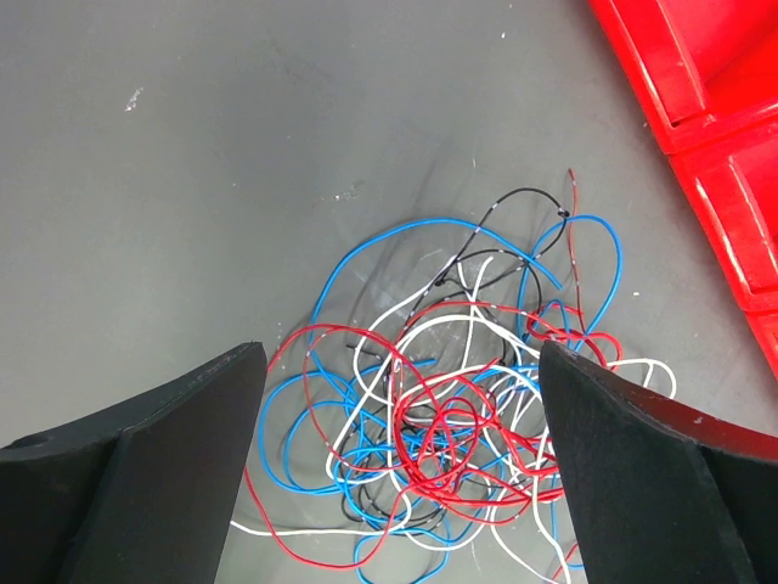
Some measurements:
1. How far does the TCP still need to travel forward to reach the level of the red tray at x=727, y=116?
14.5 cm
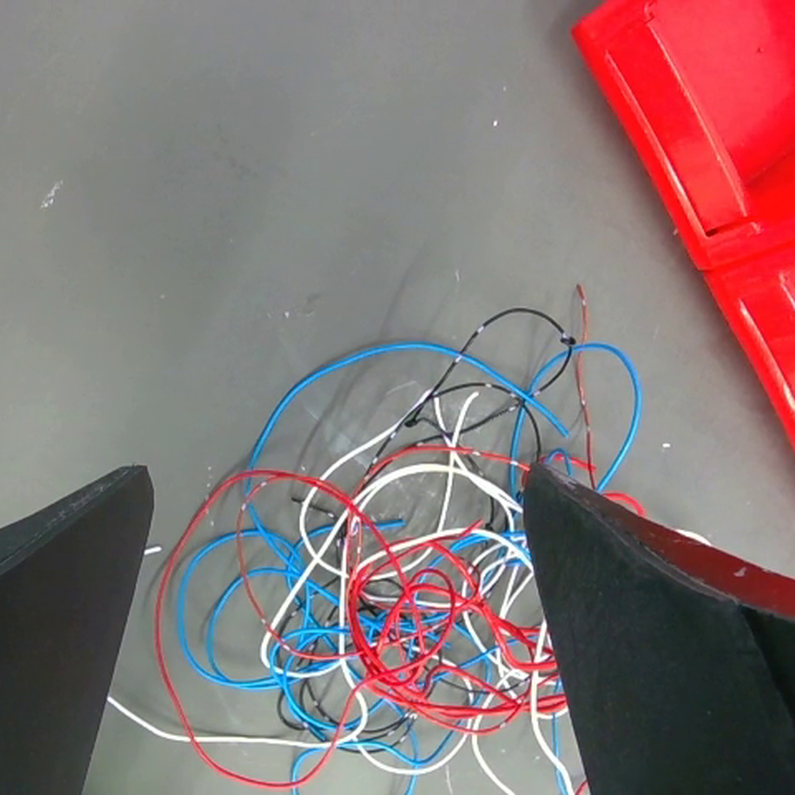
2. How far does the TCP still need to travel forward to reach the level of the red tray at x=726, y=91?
22.2 cm
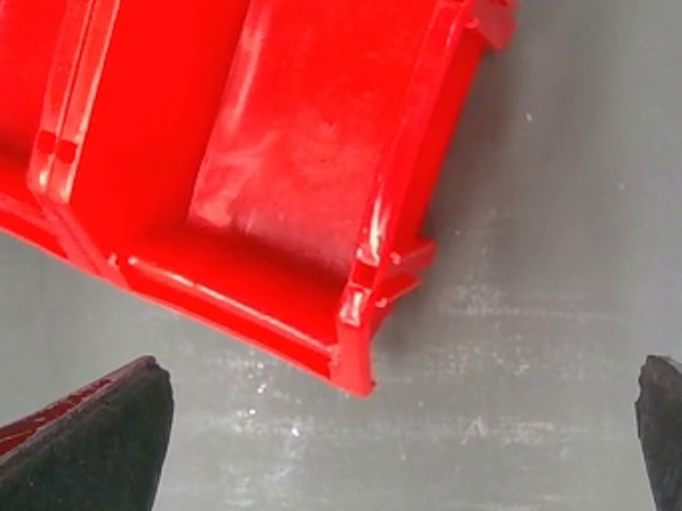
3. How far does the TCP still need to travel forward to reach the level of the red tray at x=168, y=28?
16.5 cm
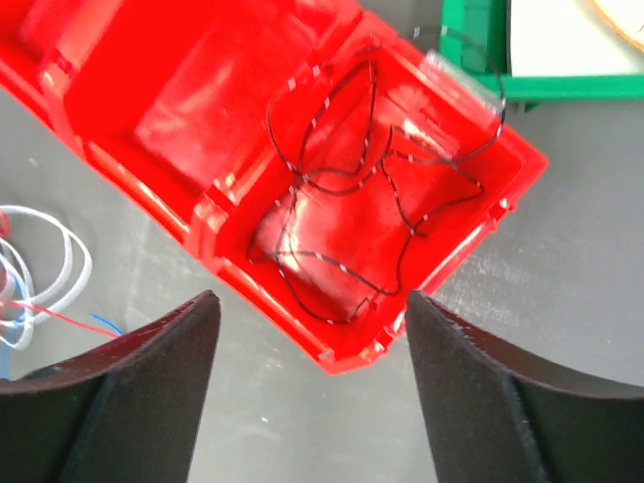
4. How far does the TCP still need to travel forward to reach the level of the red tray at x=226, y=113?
17.8 cm
